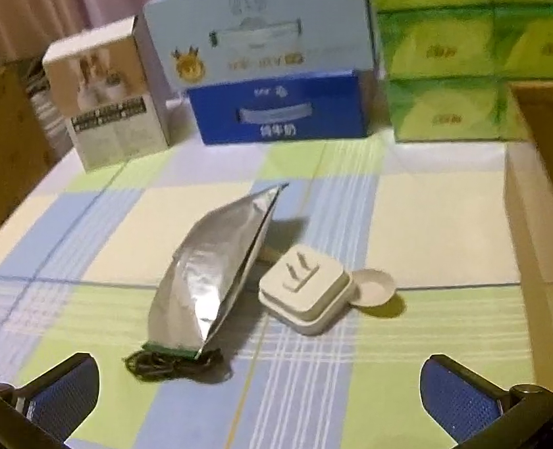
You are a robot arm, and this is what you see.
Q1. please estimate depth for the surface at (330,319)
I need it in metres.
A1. approx. 0.377 metres

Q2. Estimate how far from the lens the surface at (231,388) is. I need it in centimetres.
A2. approx. 34.6 centimetres

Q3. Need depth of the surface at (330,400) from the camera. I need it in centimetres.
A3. approx. 32.2 centimetres

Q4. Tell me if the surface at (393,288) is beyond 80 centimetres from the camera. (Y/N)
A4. N

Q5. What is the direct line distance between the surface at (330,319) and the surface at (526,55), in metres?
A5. approx. 0.355 metres

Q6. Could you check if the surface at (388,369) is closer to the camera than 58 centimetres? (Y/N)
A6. Y

